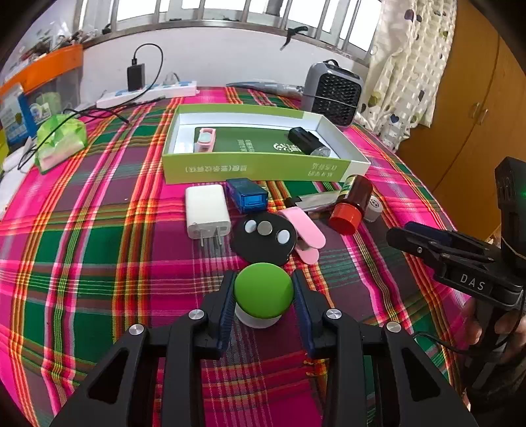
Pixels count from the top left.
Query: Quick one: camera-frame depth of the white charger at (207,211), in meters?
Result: Close to 0.146 m.
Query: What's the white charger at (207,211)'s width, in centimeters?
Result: I'd put it at 3.2 cm.
